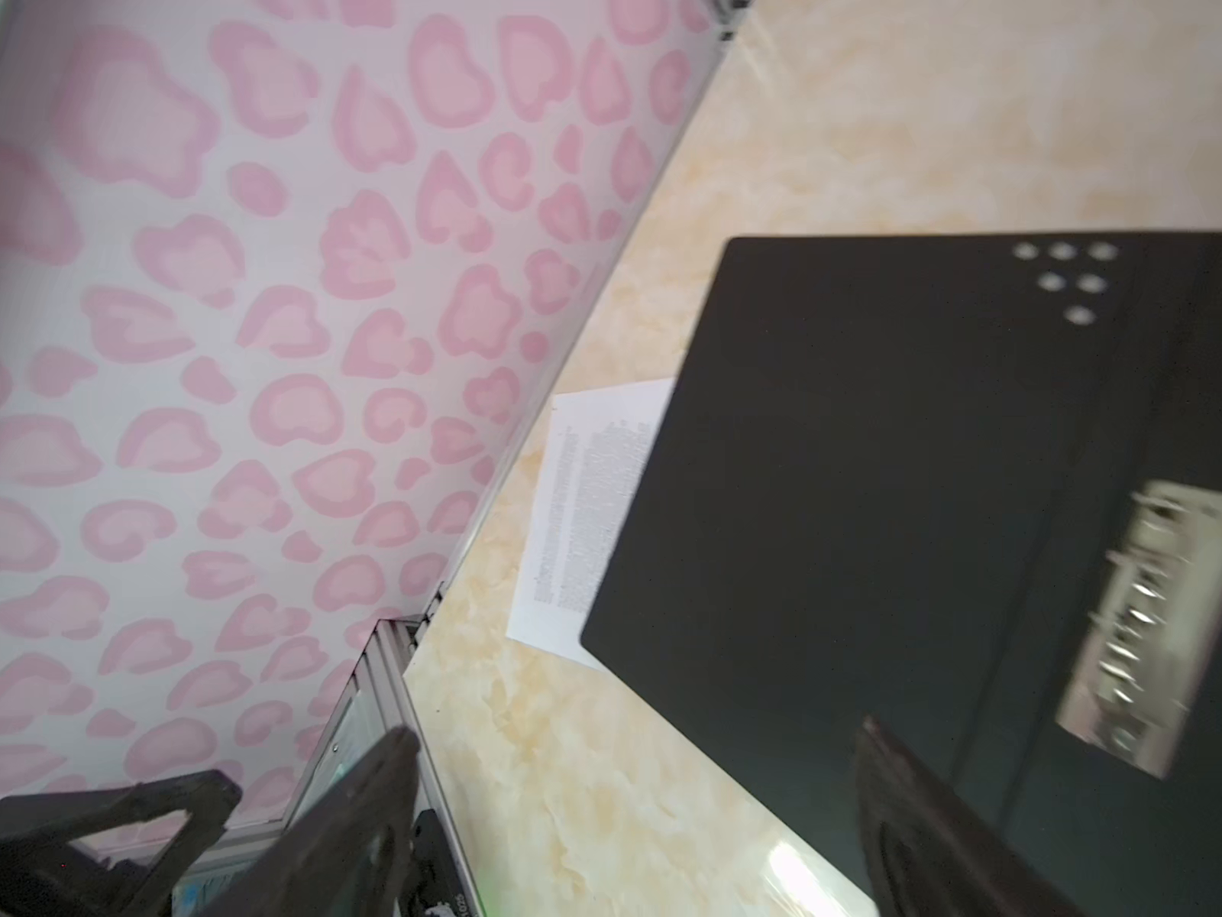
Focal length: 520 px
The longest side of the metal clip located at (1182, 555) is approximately 10.0 centimeters.
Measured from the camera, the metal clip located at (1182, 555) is 19.5 centimeters away.
